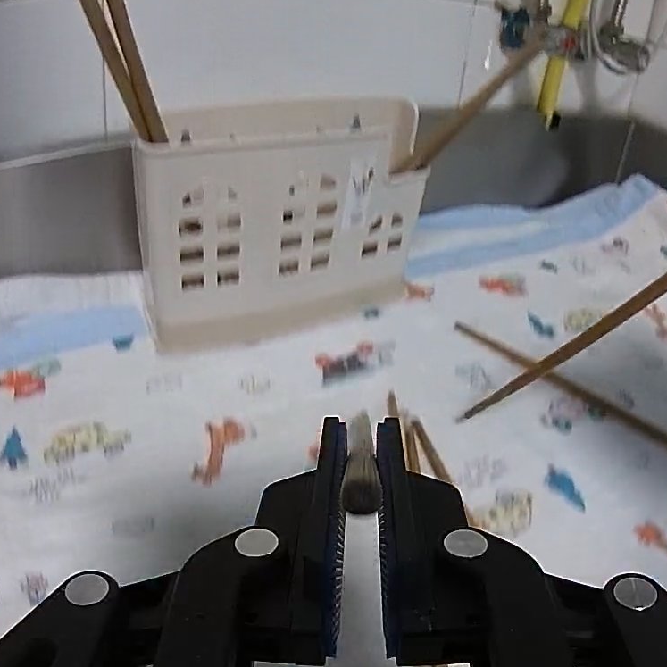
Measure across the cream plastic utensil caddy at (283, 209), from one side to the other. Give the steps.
Real size ≈ 15.2 cm
Edges: (273, 102), (296, 328)
Size in pixels = √((296 − 273)² + (328 − 102)²) = 227 px
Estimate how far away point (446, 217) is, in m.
0.534
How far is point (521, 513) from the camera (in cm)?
26.7
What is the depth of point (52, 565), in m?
0.204
